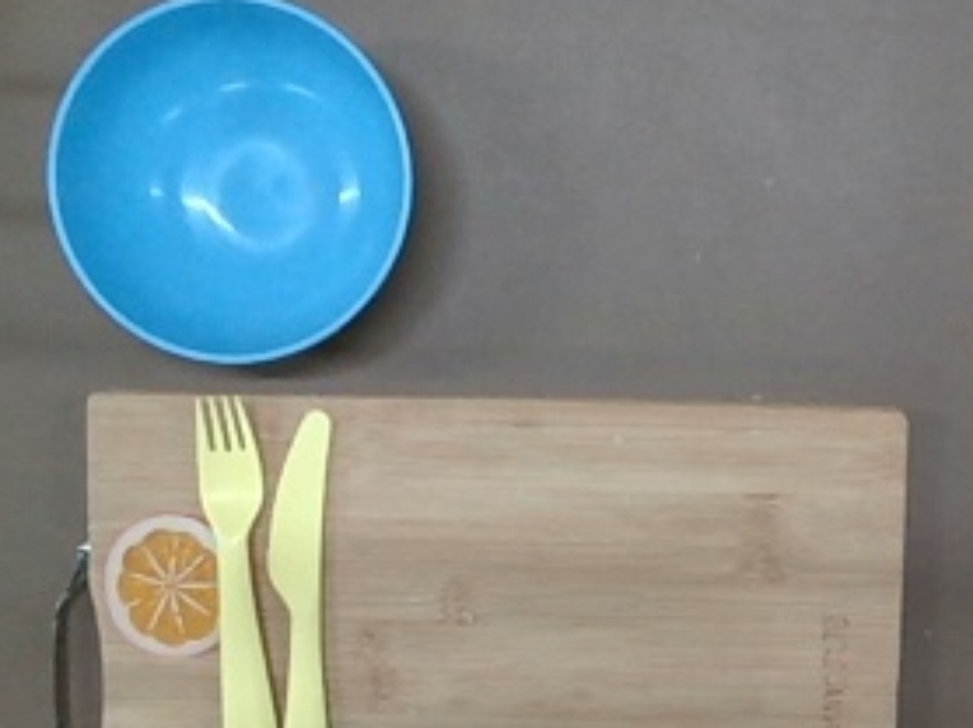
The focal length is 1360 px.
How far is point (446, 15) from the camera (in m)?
0.547
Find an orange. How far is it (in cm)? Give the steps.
Pixel: (159, 579)
Endpoints: (161, 516), (161, 652)
Size in the image = 652 − 516 = 136 px
True size ≈ 5.6 cm
Depth = focal length × true size ÷ size in the image = 1360 × 5.6 ÷ 136 = 56.0 cm
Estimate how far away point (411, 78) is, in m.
0.549
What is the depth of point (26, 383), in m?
0.559
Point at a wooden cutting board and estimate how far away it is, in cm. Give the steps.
Pixel: (617, 617)
Endpoints: (104, 673), (895, 696)
Size in the image = √((895 − 104)² + (696 − 673)²) = 791 px
True size ≈ 32.4 cm
Depth = focal length × true size ÷ size in the image = 1360 × 32.4 ÷ 791 = 55.7 cm
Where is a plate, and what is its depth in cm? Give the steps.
Pixel: (229, 159)
Endpoints: (50, 178), (411, 178)
Size in the image = 411 − 50 = 361 px
True size ≈ 13.5 cm
Depth = focal length × true size ÷ size in the image = 1360 × 13.5 ÷ 361 = 50.9 cm
